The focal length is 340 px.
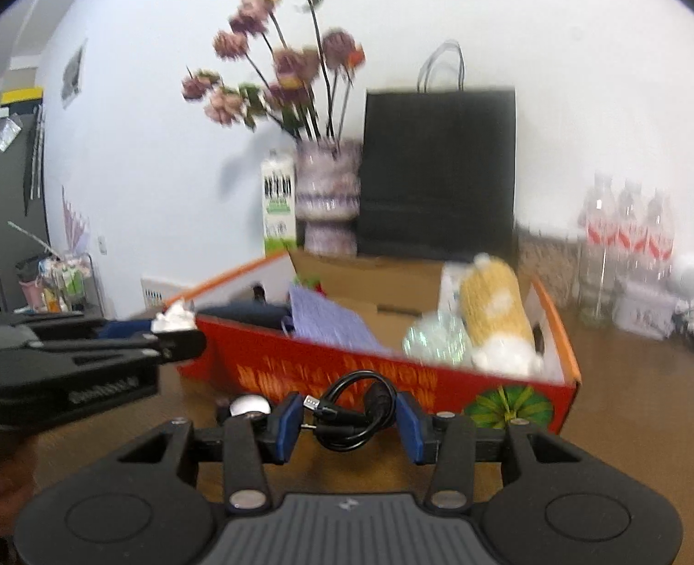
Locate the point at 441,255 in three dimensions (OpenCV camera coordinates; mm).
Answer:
(150, -45, 533)

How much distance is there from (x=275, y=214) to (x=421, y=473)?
0.588 meters

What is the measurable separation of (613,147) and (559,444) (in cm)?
62.0

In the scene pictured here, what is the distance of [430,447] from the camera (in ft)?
0.286

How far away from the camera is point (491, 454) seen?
0.083 metres

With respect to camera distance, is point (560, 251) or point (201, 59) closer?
point (560, 251)

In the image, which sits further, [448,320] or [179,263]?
[179,263]

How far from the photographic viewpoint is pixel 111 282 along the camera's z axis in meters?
1.369

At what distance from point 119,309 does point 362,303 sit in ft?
4.878

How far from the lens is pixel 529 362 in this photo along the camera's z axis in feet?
0.680

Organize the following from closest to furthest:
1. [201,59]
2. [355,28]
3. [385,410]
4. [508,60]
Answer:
[385,410]
[508,60]
[355,28]
[201,59]

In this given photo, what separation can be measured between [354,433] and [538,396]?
0.116 meters

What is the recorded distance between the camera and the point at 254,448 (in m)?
0.072

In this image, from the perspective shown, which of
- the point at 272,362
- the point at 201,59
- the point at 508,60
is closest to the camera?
the point at 272,362

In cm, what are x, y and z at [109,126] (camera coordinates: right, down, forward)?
(-100.8, -70.0, 108.7)

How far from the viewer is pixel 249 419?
89 mm

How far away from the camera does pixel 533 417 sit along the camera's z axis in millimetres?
175

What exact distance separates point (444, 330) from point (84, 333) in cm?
26.2

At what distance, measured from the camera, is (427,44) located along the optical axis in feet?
1.744

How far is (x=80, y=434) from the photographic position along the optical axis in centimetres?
20.2

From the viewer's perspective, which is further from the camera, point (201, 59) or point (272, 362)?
point (201, 59)

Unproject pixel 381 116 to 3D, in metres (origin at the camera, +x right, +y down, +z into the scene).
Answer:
(0.057, -0.281, 0.525)

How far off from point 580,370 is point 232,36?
74.9 centimetres
